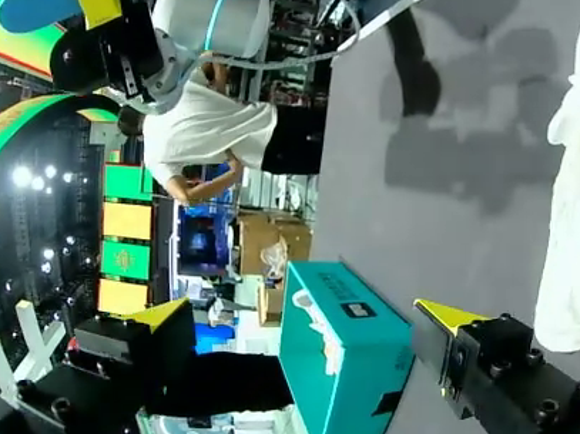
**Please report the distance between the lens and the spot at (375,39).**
636 millimetres.

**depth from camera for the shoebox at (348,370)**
408 millimetres.

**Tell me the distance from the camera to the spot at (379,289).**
576 millimetres.

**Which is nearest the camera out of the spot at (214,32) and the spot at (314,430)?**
The spot at (214,32).

